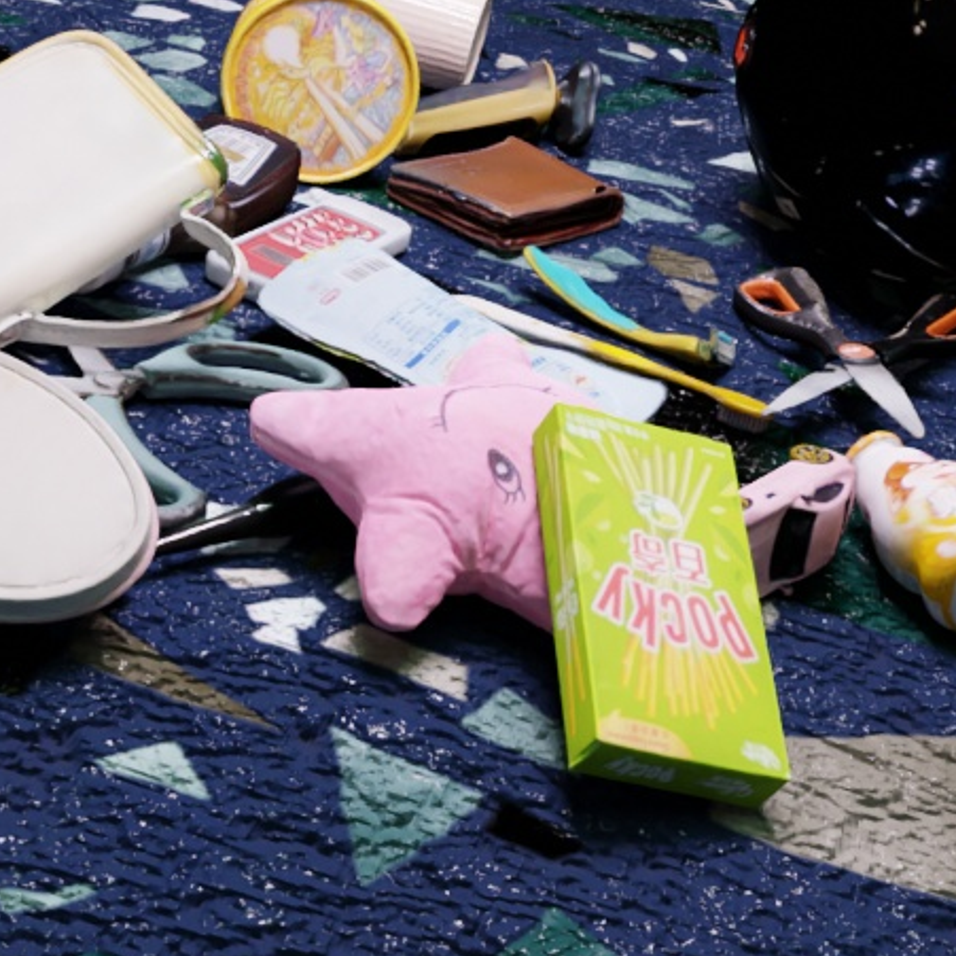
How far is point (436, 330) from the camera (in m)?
0.954
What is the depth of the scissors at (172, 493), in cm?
87.6
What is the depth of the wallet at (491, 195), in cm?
119.4
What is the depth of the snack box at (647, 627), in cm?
75.3
